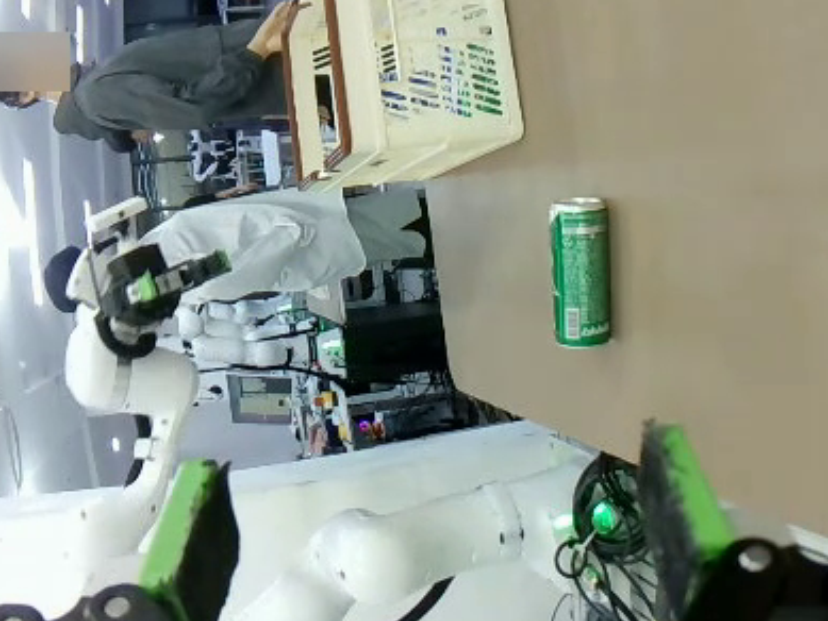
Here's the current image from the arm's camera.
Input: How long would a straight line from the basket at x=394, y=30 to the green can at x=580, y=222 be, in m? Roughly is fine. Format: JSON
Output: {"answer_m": 0.30}
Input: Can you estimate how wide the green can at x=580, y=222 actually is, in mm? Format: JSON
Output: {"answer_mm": 51}
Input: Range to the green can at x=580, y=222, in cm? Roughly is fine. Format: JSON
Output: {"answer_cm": 66}
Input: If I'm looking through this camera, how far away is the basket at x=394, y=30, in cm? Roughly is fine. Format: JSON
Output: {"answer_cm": 79}
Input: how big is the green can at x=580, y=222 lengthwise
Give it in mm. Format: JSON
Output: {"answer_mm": 132}
